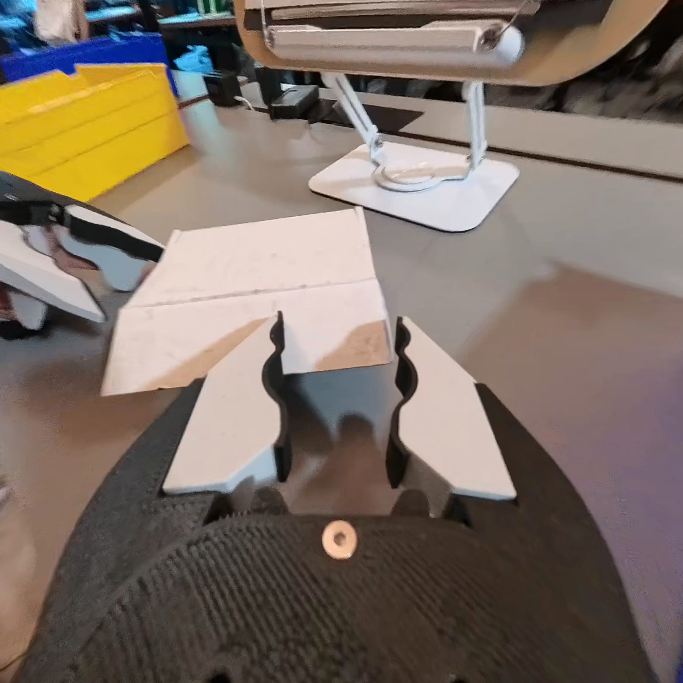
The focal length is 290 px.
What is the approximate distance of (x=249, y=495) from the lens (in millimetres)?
67

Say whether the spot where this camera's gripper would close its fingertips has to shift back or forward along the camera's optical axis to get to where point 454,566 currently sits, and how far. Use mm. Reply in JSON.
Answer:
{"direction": "back", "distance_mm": 106}

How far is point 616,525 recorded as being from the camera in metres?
0.14

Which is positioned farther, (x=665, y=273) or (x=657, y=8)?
(x=665, y=273)

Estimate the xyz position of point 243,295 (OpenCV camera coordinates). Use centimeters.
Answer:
(-5.6, -2.6, 16.4)

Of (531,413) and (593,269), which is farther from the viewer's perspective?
(593,269)

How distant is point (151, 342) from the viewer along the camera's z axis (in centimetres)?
15.6

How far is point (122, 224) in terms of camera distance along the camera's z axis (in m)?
0.25

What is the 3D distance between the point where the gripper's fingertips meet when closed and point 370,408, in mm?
71

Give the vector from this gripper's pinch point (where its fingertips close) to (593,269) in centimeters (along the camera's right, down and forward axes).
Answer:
(21.4, -4.7, 9.1)

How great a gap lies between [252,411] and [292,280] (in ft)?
0.35

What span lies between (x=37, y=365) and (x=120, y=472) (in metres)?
0.27

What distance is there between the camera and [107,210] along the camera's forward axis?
391mm

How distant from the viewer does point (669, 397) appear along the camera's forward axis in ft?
0.57

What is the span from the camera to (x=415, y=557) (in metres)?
0.05

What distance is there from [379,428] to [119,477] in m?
0.14

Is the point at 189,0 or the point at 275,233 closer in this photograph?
the point at 275,233

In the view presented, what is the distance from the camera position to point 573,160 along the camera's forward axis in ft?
1.17

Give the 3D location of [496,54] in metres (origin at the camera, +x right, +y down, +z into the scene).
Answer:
(0.096, -0.177, 0.176)

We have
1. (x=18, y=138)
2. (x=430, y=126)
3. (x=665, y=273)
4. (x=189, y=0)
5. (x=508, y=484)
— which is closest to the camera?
(x=508, y=484)

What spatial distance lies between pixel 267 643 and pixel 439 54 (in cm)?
28.7

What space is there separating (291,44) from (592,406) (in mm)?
356

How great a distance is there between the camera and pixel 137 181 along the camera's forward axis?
17.31 inches

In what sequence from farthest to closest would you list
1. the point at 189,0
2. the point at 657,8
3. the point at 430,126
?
the point at 189,0 > the point at 430,126 > the point at 657,8

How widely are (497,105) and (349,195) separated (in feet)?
10.09

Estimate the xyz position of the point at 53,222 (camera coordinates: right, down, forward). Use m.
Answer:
(-0.229, -0.094, 0.228)

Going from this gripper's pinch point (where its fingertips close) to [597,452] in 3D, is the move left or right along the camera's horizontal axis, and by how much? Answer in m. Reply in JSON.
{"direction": "right", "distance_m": 0.142}
